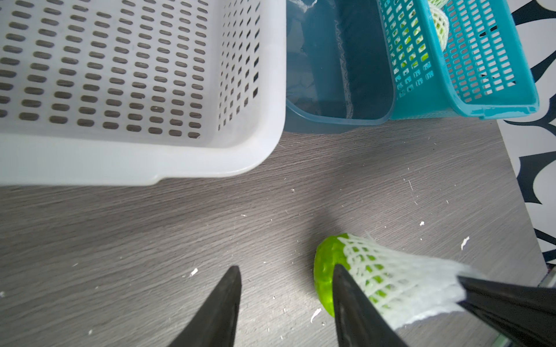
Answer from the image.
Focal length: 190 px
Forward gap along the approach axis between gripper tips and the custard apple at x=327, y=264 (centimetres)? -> 5.9 centimetres
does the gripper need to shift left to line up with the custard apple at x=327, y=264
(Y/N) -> N
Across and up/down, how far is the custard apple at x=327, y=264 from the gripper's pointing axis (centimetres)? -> right 4.1 centimetres; down 6.8 centimetres
